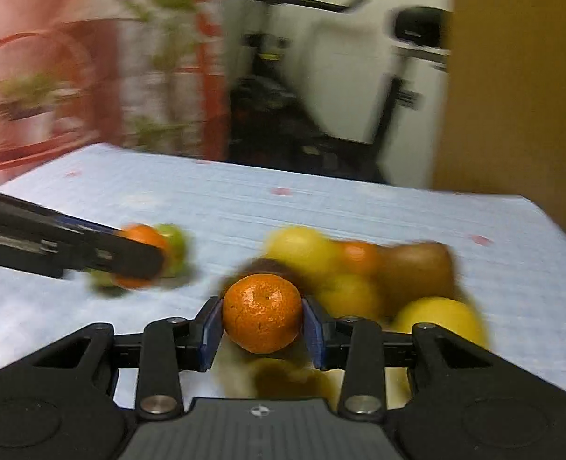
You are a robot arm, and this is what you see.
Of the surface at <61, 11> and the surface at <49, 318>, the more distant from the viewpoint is the surface at <61, 11>.
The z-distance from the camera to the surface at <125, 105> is 96.9 centimeters.
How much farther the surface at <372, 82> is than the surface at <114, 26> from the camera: 39.2 centimeters.
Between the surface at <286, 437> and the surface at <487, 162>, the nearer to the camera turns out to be the surface at <286, 437>.
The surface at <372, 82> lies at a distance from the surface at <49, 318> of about 129.1 centimeters.
